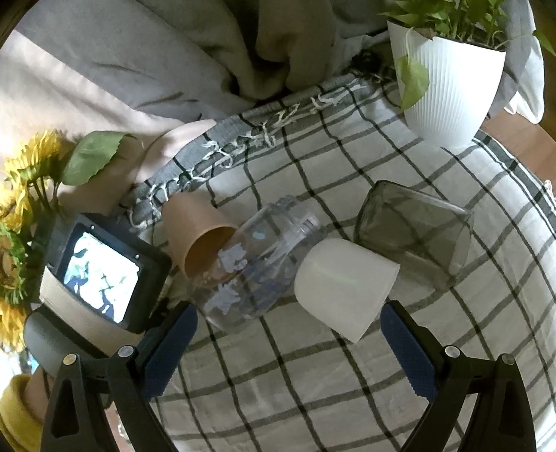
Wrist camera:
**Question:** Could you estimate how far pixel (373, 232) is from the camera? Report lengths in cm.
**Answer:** Around 16.5 centimetres.

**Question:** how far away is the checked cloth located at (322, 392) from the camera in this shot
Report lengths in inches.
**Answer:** Around 6.3 inches.

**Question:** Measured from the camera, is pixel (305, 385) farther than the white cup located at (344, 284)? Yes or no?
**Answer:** Yes.

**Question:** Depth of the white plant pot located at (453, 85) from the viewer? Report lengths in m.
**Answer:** Around 0.144 metres.

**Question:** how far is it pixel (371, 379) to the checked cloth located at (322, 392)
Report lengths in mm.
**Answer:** Around 45 millimetres.

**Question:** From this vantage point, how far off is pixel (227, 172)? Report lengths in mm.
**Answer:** Around 319 millimetres.

